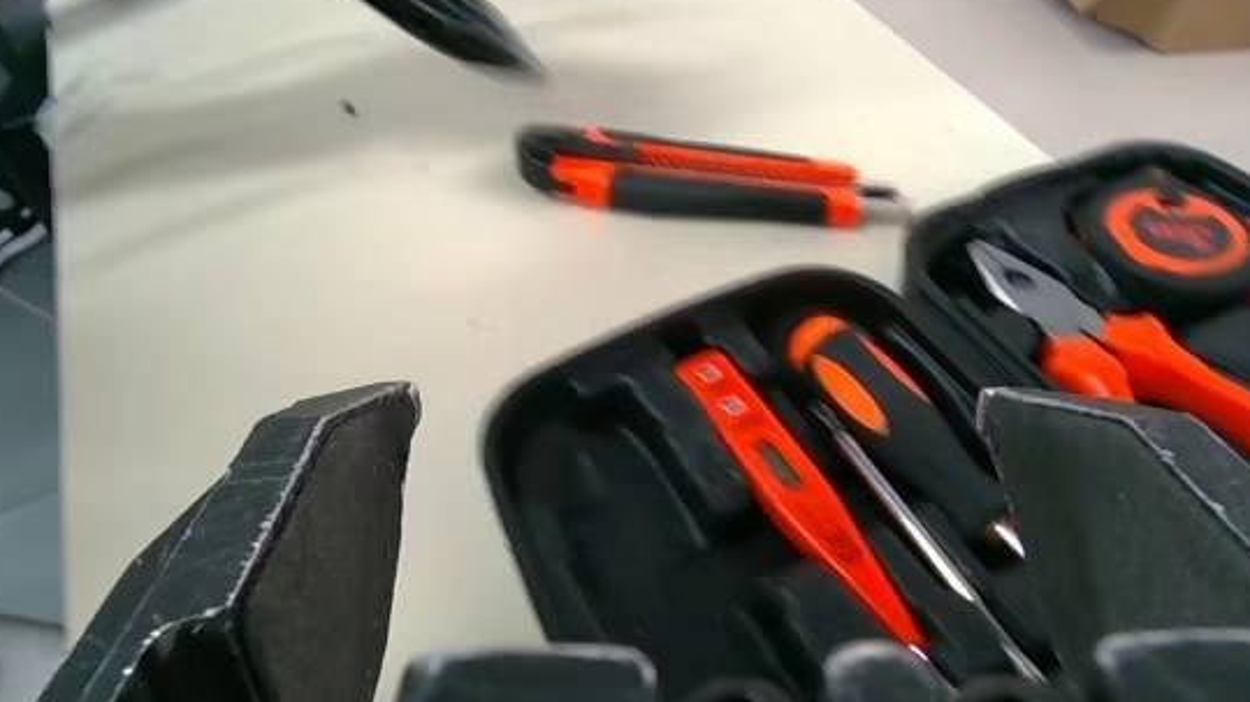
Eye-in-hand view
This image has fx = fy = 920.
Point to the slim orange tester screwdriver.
(780, 471)

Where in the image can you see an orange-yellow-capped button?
The camera can't see the orange-yellow-capped button from here.

